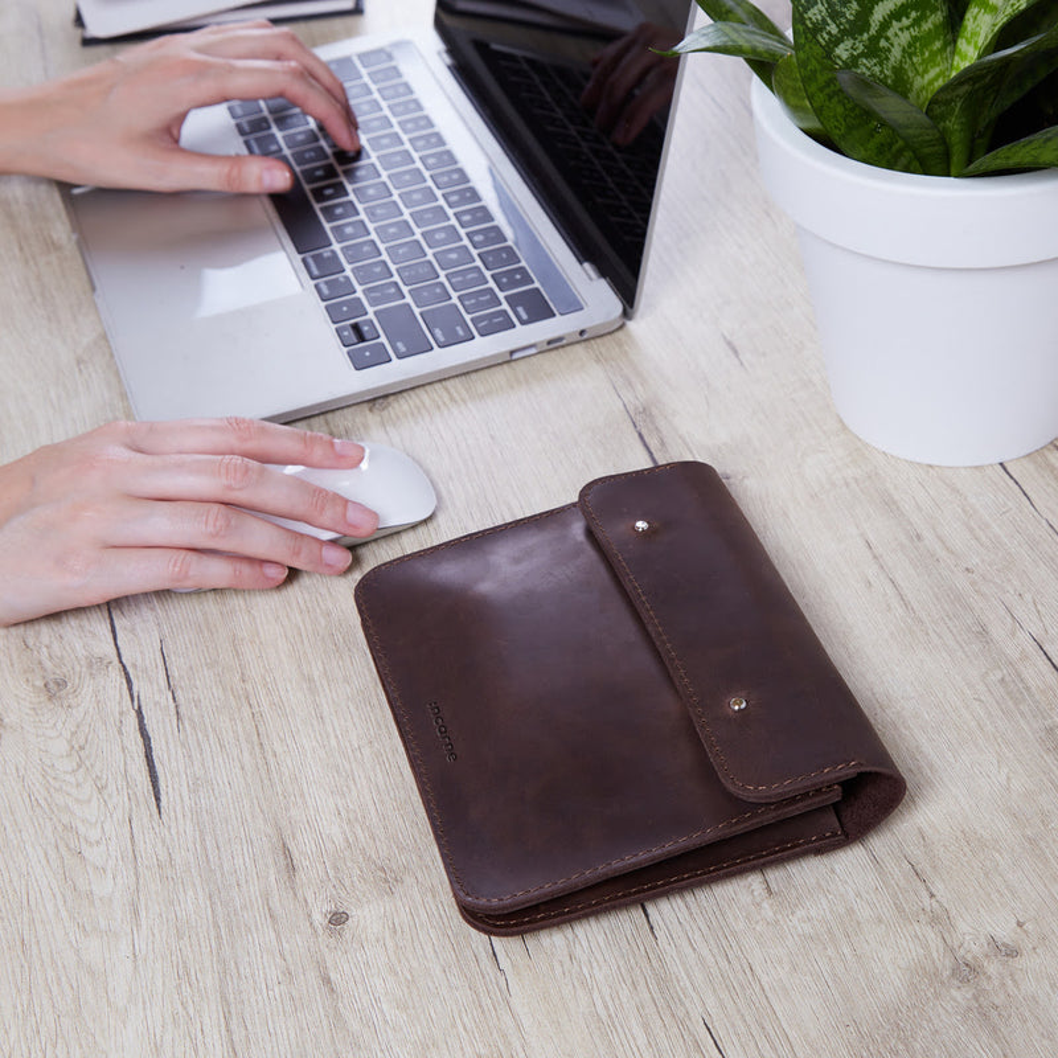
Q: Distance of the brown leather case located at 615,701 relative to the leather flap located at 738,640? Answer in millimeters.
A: Around 49 millimetres
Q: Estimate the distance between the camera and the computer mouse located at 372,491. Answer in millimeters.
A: Around 697 millimetres
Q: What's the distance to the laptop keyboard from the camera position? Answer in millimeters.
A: Around 820 millimetres
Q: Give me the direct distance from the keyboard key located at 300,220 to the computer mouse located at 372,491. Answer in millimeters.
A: Around 193 millimetres
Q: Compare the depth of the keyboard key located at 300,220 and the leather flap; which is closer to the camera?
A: The leather flap
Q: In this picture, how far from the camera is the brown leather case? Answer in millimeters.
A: Around 610 millimetres
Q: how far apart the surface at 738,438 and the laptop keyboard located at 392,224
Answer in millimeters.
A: Around 208 millimetres
